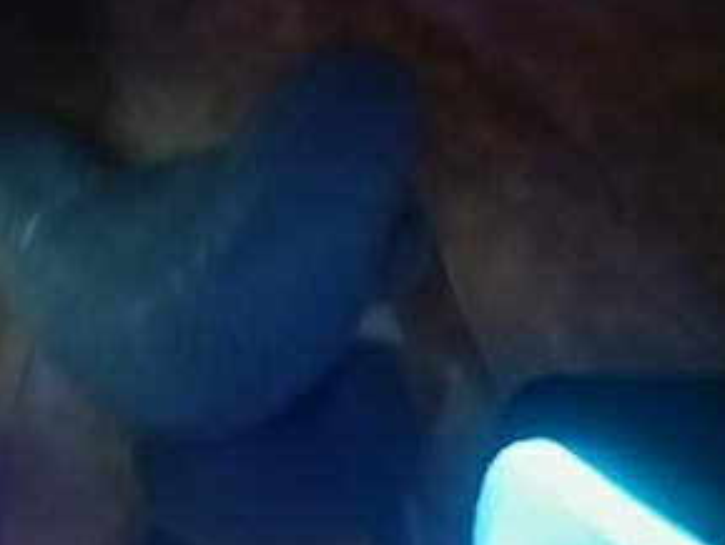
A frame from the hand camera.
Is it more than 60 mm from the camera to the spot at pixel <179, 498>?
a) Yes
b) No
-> a
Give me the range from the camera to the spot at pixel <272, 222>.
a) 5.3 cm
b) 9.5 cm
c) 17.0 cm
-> b
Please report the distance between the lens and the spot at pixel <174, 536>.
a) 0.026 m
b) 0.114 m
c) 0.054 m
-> b
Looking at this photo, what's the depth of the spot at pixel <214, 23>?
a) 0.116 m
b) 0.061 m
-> a
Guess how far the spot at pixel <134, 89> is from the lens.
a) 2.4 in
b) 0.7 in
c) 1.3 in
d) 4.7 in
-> d
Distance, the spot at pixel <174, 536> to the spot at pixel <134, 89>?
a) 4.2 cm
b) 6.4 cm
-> b
